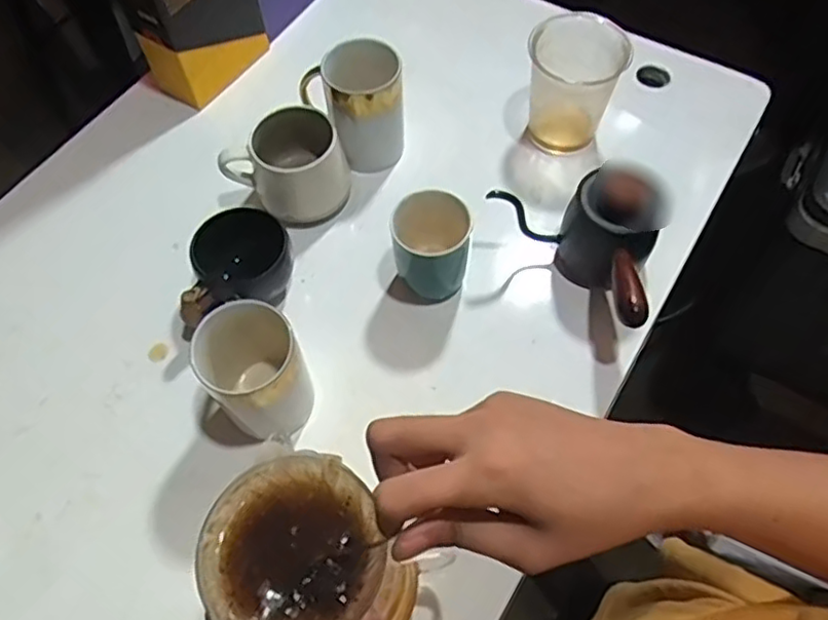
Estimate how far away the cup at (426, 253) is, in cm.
56.6
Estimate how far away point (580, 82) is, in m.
0.59
